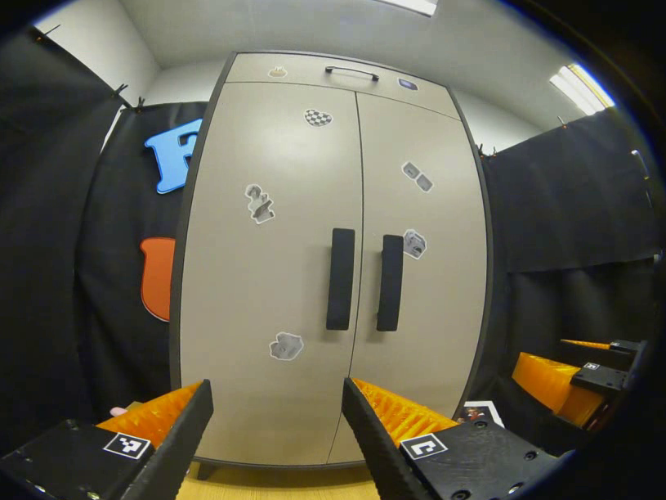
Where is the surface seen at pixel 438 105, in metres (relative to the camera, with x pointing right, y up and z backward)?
(0.242, 0.349, -0.450)

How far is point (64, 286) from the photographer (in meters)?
0.426

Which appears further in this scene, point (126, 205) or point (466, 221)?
point (126, 205)

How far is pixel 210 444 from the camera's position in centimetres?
25.3

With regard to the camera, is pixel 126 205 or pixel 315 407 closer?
pixel 315 407

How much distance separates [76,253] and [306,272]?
77.1 centimetres

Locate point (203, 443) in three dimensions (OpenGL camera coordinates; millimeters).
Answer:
(-177, -327, -251)

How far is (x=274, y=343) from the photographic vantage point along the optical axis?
1.000 ft

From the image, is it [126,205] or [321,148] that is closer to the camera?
[321,148]

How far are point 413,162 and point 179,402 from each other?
44.6 cm

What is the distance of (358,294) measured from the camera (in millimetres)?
338

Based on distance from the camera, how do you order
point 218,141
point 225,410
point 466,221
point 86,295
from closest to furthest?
point 225,410, point 218,141, point 466,221, point 86,295

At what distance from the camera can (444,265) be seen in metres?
0.379

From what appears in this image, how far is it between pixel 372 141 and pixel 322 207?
15.8 cm

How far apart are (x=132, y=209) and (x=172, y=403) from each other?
2.589 ft

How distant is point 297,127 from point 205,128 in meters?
0.140

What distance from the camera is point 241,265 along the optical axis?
1.013ft

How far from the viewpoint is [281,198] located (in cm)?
33.5

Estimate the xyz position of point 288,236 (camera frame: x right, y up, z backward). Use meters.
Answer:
(-0.057, 0.020, -0.330)

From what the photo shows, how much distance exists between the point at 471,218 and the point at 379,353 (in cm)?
29.2

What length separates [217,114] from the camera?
329 mm

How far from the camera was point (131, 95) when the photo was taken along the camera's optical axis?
0.635m

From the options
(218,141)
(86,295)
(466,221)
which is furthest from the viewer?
(86,295)
